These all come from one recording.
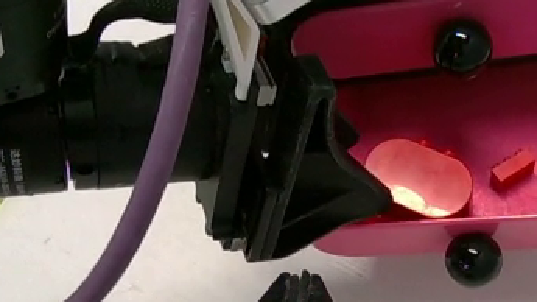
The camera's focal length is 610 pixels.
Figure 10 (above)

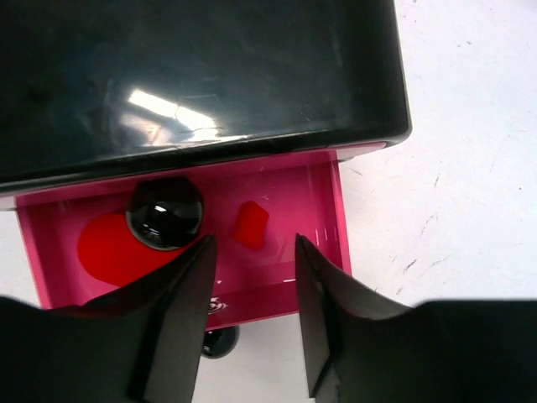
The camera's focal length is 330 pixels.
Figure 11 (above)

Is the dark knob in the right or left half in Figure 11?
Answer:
Left.
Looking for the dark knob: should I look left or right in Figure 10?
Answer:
Right.
